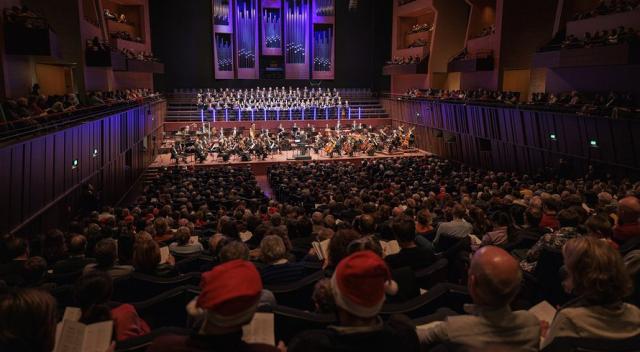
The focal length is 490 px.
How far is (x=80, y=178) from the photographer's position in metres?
10.5

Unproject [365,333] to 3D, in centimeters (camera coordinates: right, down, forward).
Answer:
(19, 66, 206)

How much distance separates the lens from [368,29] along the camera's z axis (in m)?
31.6

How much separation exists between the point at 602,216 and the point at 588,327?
241 cm

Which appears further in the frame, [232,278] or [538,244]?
[538,244]

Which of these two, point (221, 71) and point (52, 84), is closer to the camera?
point (52, 84)

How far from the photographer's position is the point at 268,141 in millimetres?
20359

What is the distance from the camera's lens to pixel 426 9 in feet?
91.1

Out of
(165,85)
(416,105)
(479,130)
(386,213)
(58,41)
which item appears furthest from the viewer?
(165,85)

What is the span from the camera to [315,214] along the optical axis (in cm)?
662

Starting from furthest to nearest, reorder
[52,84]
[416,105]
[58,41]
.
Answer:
[416,105] > [52,84] > [58,41]

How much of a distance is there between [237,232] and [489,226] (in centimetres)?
303

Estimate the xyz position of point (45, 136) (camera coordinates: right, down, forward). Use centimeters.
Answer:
(-476, -68, 852)

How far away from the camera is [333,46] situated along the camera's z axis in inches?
1223

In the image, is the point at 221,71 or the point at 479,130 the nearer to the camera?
the point at 479,130

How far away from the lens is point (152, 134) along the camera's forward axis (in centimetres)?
2050

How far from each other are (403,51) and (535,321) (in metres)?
29.2

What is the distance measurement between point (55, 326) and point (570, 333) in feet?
7.48

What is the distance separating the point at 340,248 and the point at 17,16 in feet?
35.3

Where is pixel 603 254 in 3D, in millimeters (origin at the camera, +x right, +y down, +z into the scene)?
(1366, 378, 2367)

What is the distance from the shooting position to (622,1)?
49.6 ft

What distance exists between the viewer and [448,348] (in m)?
2.30

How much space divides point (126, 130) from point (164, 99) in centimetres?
1175
